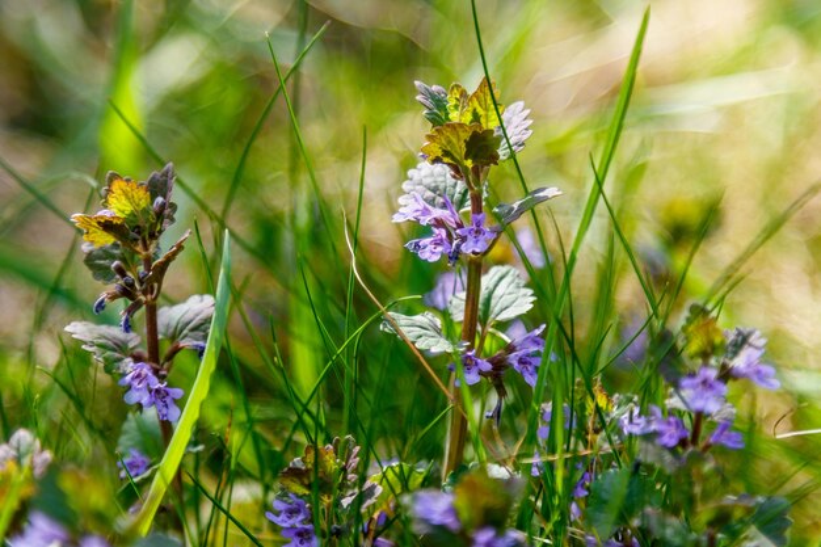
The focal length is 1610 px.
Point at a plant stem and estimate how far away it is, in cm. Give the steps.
Pixel: (468, 339)
Edge pixels: (445, 478), (479, 181)
Size in the image = sqrt((479 - 445)^2 + (478 - 181)^2) = 299 px
Real size: about 8.7 cm
Depth = focal length * real size / size in the image = 1610 * 8.7 / 299 = 46.8 cm
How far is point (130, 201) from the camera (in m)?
0.449
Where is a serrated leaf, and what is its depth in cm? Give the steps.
Pixel: (497, 297)
Edge pixels: (450, 311), (527, 287)
Size in the image = sqrt((527 - 450)^2 + (311 - 287)^2) = 81 px
Real size: about 2.4 cm
Depth = focal length * real size / size in the image = 1610 * 2.4 / 81 = 47.7 cm
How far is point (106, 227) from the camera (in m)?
0.449
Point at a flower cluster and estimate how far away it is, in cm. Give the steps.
Pixel: (151, 391)
Edge pixels: (127, 371), (179, 415)
Size in the image = sqrt((179 - 127)^2 + (415 - 371)^2) = 68 px
Real size: about 1.9 cm
Depth = focal length * real size / size in the image = 1610 * 1.9 / 68 = 45.0 cm
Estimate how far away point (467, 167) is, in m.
0.446
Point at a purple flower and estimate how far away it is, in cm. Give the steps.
Pixel: (752, 360)
Edge pixels: (736, 329), (767, 388)
Size in the image = sqrt((767 - 736)^2 + (388 - 329)^2) = 67 px
Real size: about 1.7 cm
Depth = focal length * real size / size in the image = 1610 * 1.7 / 67 = 40.9 cm
